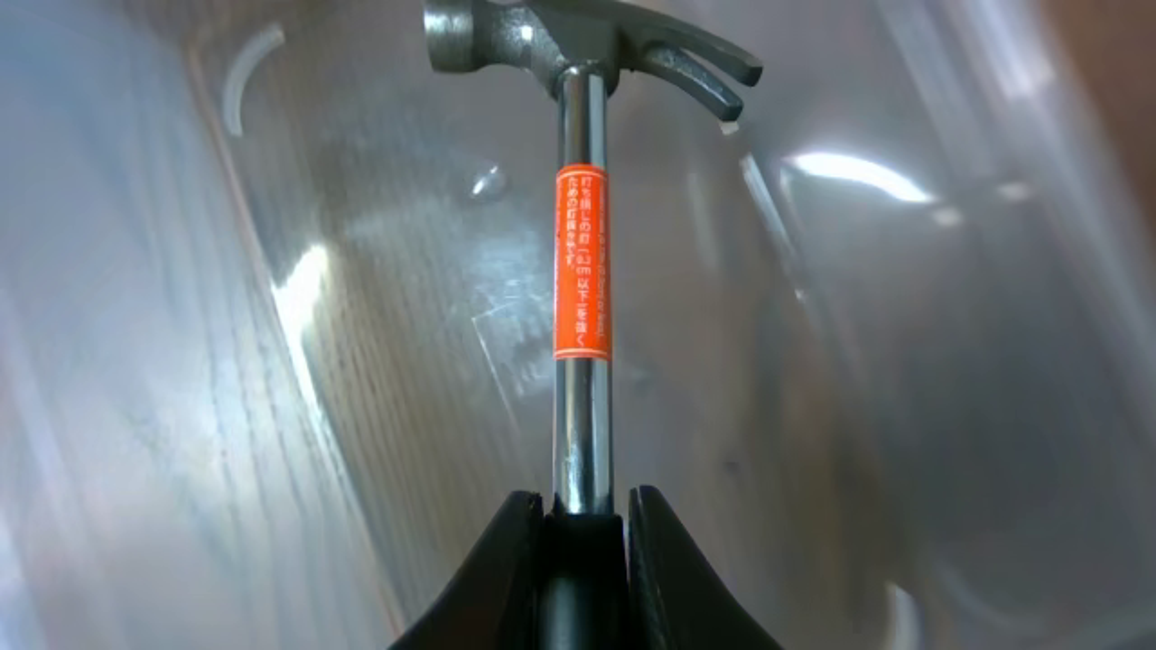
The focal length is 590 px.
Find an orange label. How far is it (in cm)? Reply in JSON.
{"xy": [584, 342], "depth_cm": 9.0}
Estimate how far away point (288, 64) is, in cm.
19.8
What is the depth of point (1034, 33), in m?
0.19
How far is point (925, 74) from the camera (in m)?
0.19
